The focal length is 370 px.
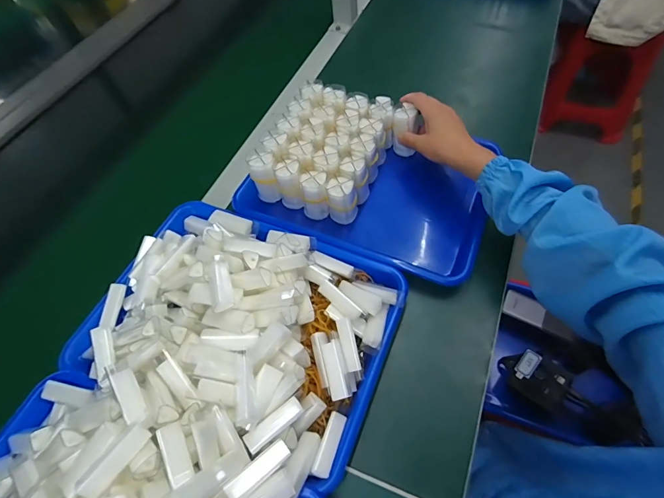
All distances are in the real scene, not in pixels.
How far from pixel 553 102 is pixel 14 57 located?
194.9 cm

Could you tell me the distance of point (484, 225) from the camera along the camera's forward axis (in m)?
0.466

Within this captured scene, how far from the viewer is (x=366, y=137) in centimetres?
49.2

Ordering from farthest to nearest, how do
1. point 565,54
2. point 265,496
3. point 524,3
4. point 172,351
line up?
point 565,54, point 524,3, point 172,351, point 265,496

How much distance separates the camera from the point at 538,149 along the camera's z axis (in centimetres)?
171.6

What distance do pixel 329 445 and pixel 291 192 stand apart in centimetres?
30.1

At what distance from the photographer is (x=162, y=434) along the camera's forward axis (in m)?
0.317

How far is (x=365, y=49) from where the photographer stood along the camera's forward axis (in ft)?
3.142

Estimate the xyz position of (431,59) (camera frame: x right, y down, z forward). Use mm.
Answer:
(253, -481, 900)

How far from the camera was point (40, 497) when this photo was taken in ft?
1.034

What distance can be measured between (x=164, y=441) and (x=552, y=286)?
1.280 ft

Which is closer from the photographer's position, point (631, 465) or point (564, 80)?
point (631, 465)

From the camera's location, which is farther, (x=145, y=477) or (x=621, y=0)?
(x=621, y=0)

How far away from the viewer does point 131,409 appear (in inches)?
13.44

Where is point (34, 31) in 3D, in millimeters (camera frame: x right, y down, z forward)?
(-883, -657, 1178)

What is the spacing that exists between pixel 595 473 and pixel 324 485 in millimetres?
228

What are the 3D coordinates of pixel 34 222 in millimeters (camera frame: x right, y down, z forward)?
(-856, -81, 1162)

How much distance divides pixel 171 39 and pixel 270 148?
3.235 ft

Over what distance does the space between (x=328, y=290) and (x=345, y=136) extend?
8.48 inches

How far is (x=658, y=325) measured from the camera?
10.22 inches

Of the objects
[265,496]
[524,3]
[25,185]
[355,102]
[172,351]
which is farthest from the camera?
[25,185]

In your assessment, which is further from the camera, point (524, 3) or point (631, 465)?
point (524, 3)

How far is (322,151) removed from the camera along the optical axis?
491 millimetres
